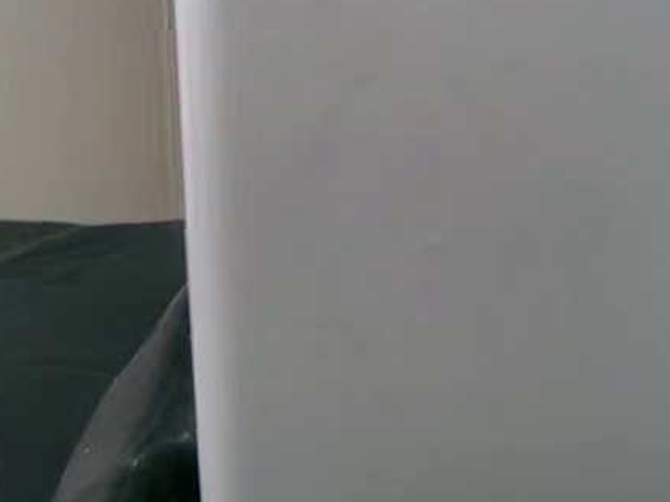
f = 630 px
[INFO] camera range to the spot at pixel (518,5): 0.05 meters
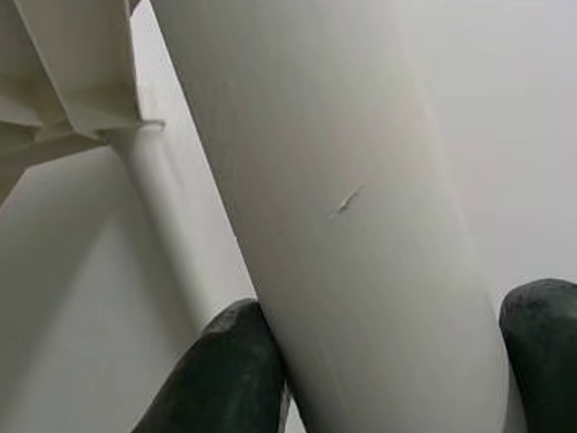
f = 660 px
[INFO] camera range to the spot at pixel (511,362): 0.08 meters
